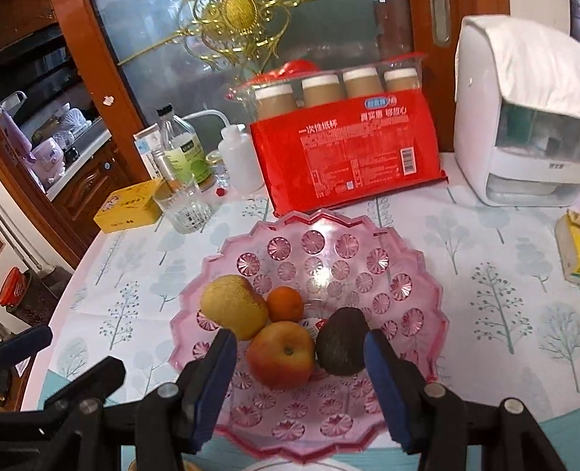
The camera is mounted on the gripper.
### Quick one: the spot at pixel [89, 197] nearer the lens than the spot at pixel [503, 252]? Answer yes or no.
No

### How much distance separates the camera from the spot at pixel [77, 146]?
~46.7 inches

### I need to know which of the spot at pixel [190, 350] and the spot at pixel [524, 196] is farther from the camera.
The spot at pixel [524, 196]

